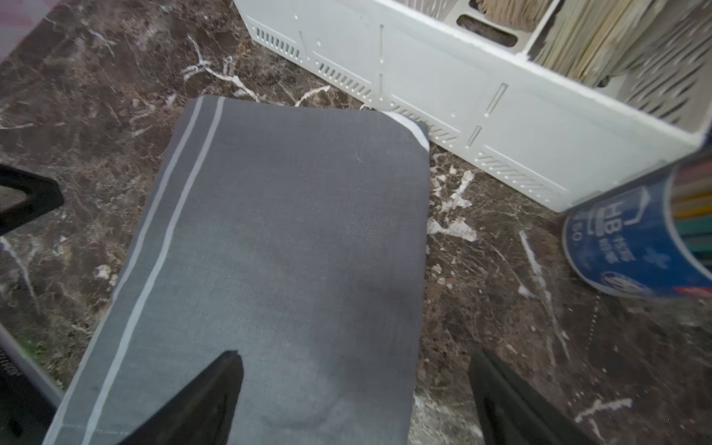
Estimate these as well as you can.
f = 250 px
Input: Where does the pencil tub at pixel (x=635, y=239) lie vertically with respect to the gripper's line of approach, according to the wrist camera in mm? A rough figure will do.
Output: up: 22mm
Input: Give the end-effector-frame move to the file box at pixel (x=424, y=76), all three parts. In mm, please. A rough figure will do.
Output: right: 46mm; up: 95mm; forward: 127mm
Input: How far is the pencil tub at pixel (x=635, y=239) displaced sideways from the gripper fingers in mm? A rough figure will do.
Output: right: 149mm
